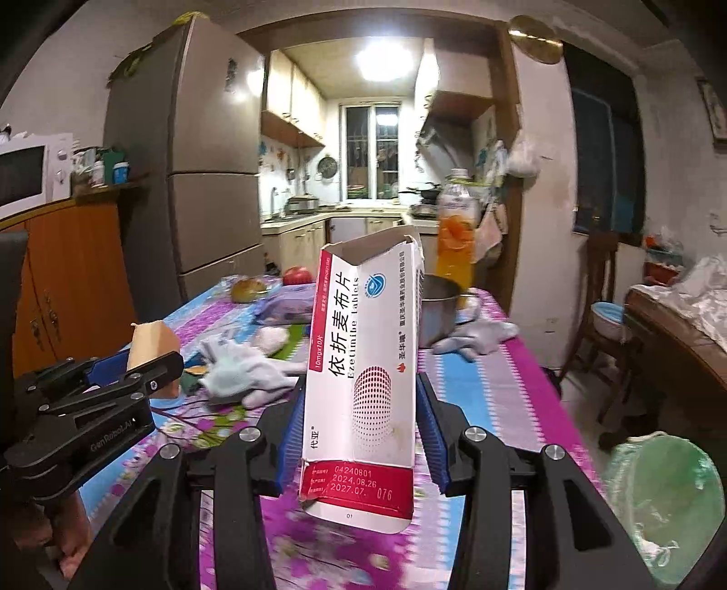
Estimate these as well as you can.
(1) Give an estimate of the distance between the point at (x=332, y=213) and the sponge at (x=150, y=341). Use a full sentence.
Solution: The straight-line distance between the point at (x=332, y=213) and the sponge at (x=150, y=341) is 304 centimeters.
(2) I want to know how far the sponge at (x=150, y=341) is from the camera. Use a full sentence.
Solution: The estimated depth of the sponge at (x=150, y=341) from the camera is 15 centimeters.
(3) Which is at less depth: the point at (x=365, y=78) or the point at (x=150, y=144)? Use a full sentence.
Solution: The nearer to the camera, of the point at (x=365, y=78) and the point at (x=150, y=144), is the point at (x=150, y=144).
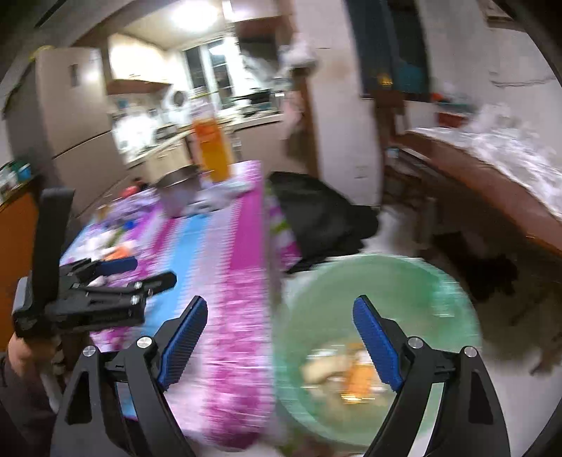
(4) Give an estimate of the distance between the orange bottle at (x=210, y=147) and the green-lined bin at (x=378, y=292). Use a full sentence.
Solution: The straight-line distance between the orange bottle at (x=210, y=147) and the green-lined bin at (x=378, y=292) is 56 centimeters.
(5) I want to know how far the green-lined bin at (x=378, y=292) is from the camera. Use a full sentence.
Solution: The estimated depth of the green-lined bin at (x=378, y=292) from the camera is 30 centimeters.
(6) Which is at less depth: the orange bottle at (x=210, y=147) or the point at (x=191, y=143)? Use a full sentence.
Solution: The nearer to the camera, of the orange bottle at (x=210, y=147) and the point at (x=191, y=143), is the orange bottle at (x=210, y=147).
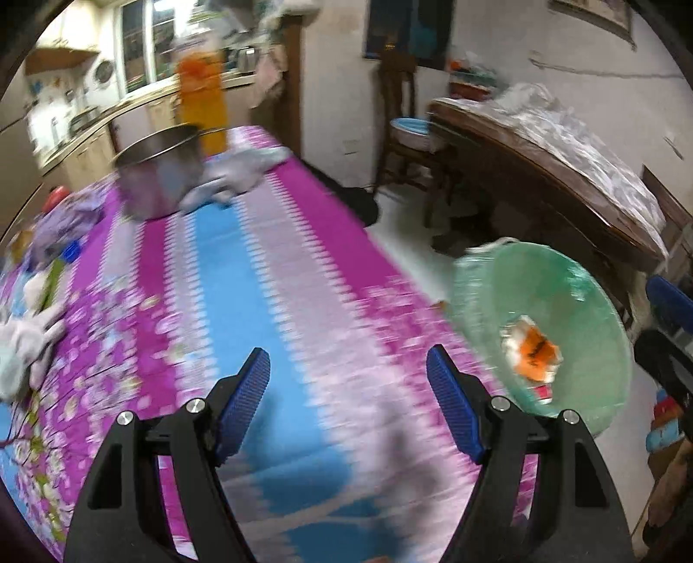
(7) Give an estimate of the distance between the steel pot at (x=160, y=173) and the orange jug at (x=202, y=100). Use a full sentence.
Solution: The straight-line distance between the steel pot at (x=160, y=173) and the orange jug at (x=202, y=100) is 19 centimeters.
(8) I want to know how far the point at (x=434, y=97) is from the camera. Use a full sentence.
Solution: The estimated depth of the point at (x=434, y=97) from the camera is 144 centimeters.
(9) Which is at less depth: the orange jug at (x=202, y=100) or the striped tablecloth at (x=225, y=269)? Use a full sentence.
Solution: The nearer to the camera, of the orange jug at (x=202, y=100) and the striped tablecloth at (x=225, y=269), is the striped tablecloth.
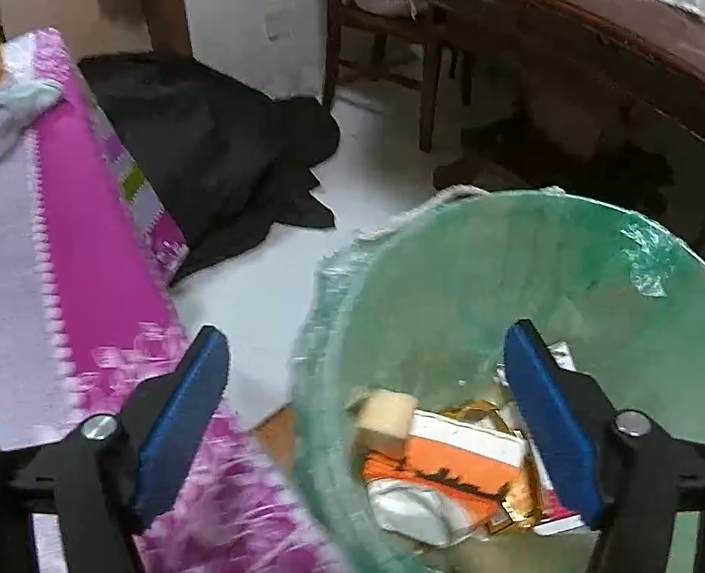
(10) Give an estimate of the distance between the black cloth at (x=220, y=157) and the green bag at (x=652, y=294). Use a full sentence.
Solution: The straight-line distance between the black cloth at (x=220, y=157) and the green bag at (x=652, y=294) is 110 centimeters.
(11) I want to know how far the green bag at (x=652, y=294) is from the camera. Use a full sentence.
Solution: The estimated depth of the green bag at (x=652, y=294) from the camera is 25 centimeters.
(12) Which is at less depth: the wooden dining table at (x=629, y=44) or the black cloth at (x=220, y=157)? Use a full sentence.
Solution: The nearer to the camera, of the wooden dining table at (x=629, y=44) and the black cloth at (x=220, y=157), is the wooden dining table.
